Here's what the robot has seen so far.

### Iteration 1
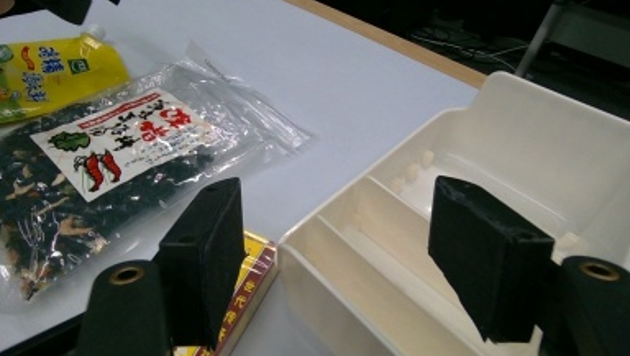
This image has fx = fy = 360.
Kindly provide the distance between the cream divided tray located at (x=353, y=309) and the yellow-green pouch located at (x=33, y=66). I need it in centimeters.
~44.1 centimeters

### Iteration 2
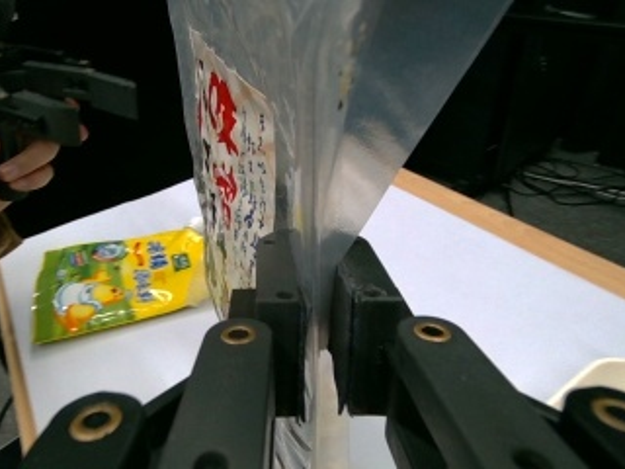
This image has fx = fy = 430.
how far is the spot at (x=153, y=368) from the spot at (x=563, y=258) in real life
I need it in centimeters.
~45.3 centimeters
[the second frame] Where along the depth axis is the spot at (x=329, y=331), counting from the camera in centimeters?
~9.0 centimeters
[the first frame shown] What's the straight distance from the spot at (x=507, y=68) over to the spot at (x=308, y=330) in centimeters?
~193.4 centimeters

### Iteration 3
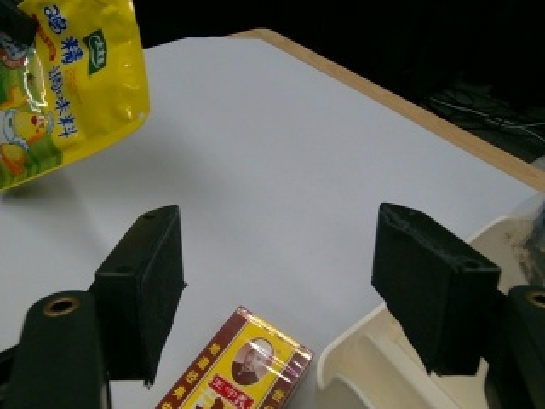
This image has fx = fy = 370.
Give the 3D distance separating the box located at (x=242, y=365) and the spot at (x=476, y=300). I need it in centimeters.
~18.3 centimeters
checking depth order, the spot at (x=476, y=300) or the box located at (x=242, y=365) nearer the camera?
the spot at (x=476, y=300)

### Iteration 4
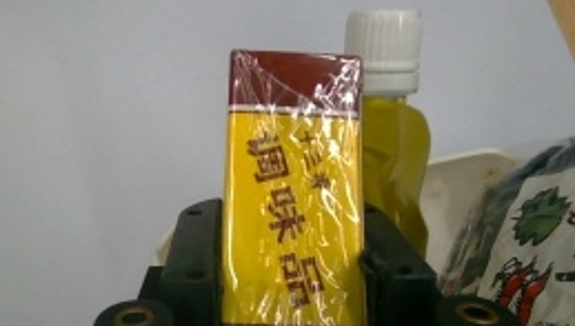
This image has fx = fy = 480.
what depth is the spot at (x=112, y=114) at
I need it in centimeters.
~30.7 centimeters
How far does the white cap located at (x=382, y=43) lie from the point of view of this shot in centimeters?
~13.1 centimeters
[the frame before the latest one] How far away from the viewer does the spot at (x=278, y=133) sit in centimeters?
~44.6 centimeters
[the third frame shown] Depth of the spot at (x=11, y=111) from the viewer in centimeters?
~30.1 centimeters
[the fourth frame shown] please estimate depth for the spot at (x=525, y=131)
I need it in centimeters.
~37.9 centimeters
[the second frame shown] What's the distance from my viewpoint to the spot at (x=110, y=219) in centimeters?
~56.8 centimeters
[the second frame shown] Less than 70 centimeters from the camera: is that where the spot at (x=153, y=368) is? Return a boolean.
true
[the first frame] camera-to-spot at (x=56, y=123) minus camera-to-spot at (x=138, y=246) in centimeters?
~5.0 centimeters
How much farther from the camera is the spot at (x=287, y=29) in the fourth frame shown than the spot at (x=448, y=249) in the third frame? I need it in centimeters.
28.2 centimeters
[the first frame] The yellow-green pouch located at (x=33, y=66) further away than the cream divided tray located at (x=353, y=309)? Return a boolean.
true
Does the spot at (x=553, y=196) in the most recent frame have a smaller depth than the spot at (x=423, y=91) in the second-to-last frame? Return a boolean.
true
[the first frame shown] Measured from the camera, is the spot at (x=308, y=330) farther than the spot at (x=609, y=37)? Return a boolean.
false
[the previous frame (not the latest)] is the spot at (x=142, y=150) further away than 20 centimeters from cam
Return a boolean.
true
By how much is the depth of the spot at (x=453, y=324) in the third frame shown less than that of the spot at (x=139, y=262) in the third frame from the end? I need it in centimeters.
40.4 centimeters
